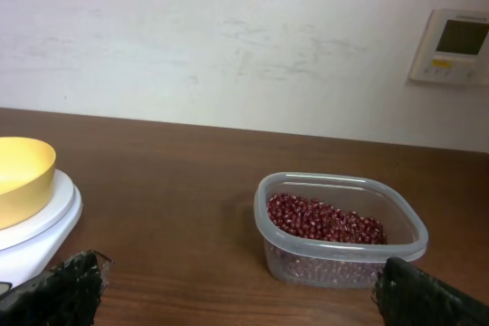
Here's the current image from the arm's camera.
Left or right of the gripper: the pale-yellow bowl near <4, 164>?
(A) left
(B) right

A

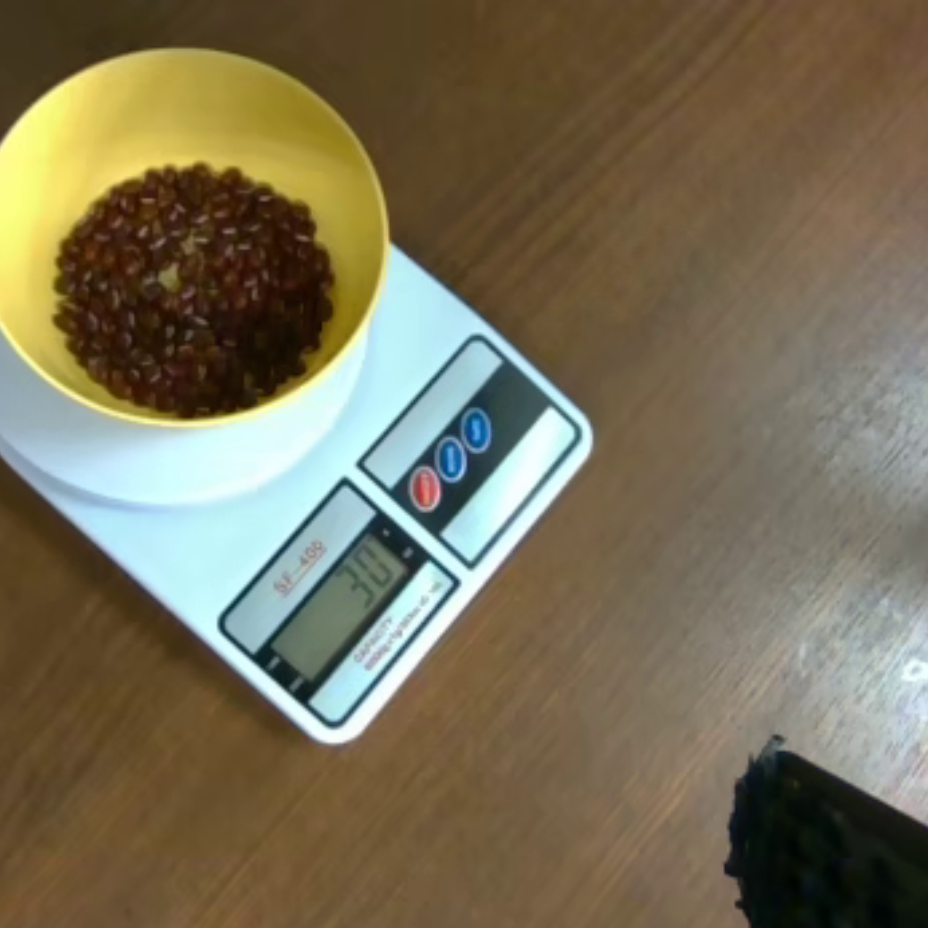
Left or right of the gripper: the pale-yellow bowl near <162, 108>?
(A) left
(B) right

A

